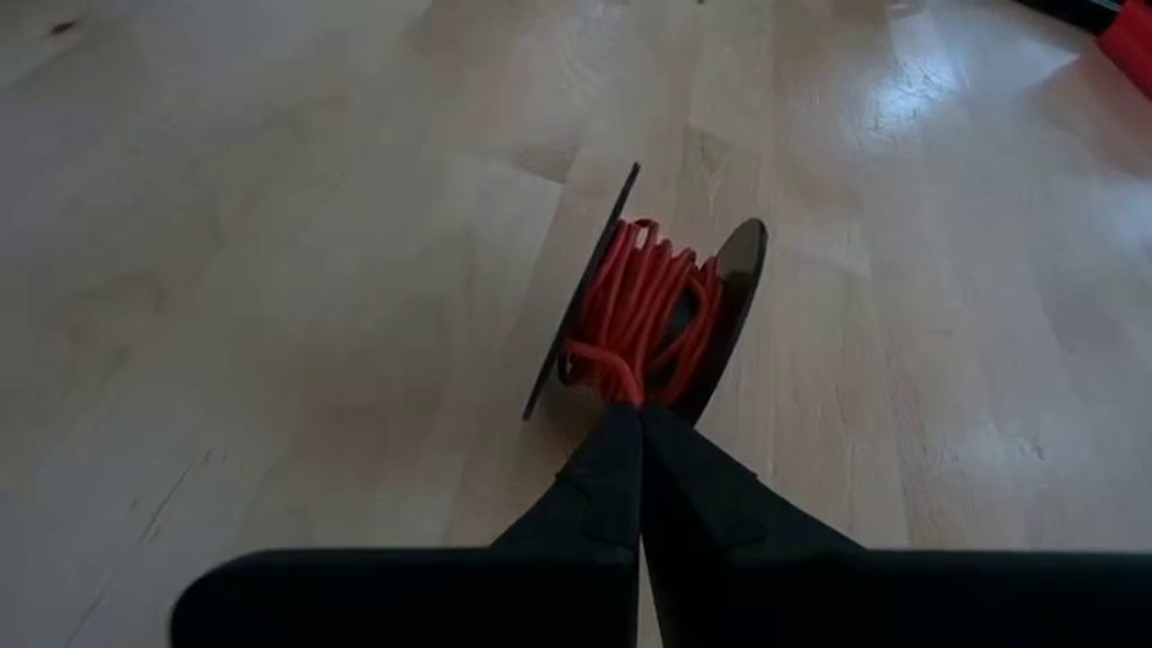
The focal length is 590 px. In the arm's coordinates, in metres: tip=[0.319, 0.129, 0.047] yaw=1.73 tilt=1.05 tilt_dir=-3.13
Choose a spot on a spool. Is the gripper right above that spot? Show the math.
Spool: pixel (650, 324)
Going straight down, the gripper lands at: (576, 522)
Error right in the picture ≈ 0.009 m
Error up in the picture ≈ 0.035 m
Picture right, in the arm's axes = (cos(yaw), sin(yaw)) = (cos(1.73), sin(1.73)) = (-0.159, 0.987)
Picture up, in the arm's axes = (-sin(yaw), cos(yaw)) = (-0.987, -0.159)
Move = error right × picture right + error up × picture up = 0.009 × (-0.159, 0.987) + 0.035 × (-0.987, -0.159) = (-0.036, 0.003) m
New position = tip + move = (0.319, 0.129) + (-0.036, 0.003) = (0.283, 0.132) m
Distance to move = √((-0.036)² + 0.003²) = 0.036 m
Lined up (within 0.02 m)? 0.036 ≥ 0.02, so no
